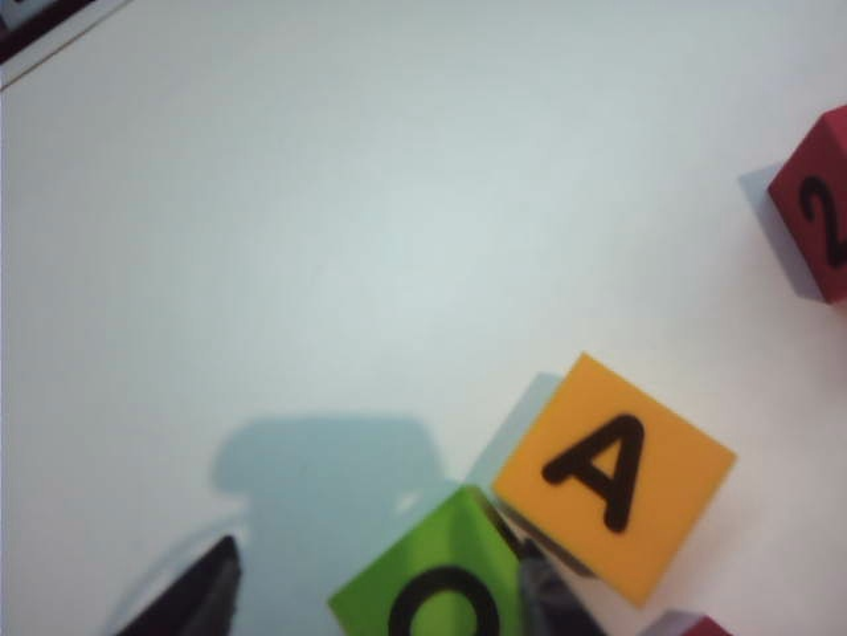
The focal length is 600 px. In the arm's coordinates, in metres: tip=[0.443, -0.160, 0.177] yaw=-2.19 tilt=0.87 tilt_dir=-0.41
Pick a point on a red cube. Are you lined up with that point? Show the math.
Red cube: pixel (819, 204)
Going straight down, the gripper lands at: (467, 549)
Gap right in the picture ≈ 0.116 m
Gap up in the picture ≈ 0.112 m
Picture right, in the arm's axes = (cos(yaw), sin(yaw)) = (cos(-2.19), sin(-2.19)) = (-0.580, -0.814)
Picture up, in the arm's axes = (-sin(yaw), cos(yaw)) = (0.814, -0.580)
Move = gap right * picture right + gap up * picture up = 0.116 * (-0.580, -0.814) + 0.112 * (0.814, -0.580) = (0.024, -0.159) m
Target = tip + move = (0.443, -0.160) + (0.024, -0.159) = (0.467, -0.319) m
Distance to move = sqrt(0.024^2 + (-0.159)^2) = 0.161 m
Lined up (within 0.02 m)? 0.161 >= 0.02, so no
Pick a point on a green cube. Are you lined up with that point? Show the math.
Green cube: pixel (437, 588)
Going straight down, the gripper lands at: (467, 549)
Gap right in the picture ≈ -0.008 m
Gap up in the picture ≈ -0.011 m
Picture right, in the arm's axes = (cos(yaw), sin(yaw)) = (cos(-2.19), sin(-2.19)) = (-0.580, -0.814)
Picture up, in the arm's axes = (-sin(yaw), cos(yaw)) = (0.814, -0.580)
Move = gap right * picture right + gap up * picture up = -0.008 * (-0.580, -0.814) + (-0.011) * (0.814, -0.580) = (-0.004, 0.013) m
Target = tip + move = (0.443, -0.160) + (-0.004, 0.013) = (0.439, -0.147) m
Distance to move = sqrt((-0.004)^2 + 0.013^2) = 0.014 m
Lined up (within 0.02 m)? 0.014 < 0.02, so yes
